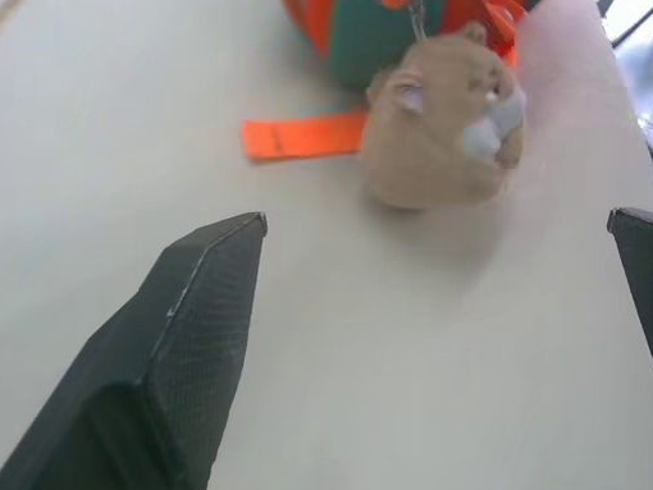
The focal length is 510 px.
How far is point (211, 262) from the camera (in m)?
0.07
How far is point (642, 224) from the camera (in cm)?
9.1
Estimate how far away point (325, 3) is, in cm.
22.9
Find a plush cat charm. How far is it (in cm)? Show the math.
Position in the image: (442, 138)
Endpoints: (369, 115), (524, 115)
Size in the image = 524 - 369 = 155 px
Physical size ~ 6.6 cm
Distance from the camera = focal length * physical size / size in the image = 510 * 6.6 / 155 = 21.7 cm
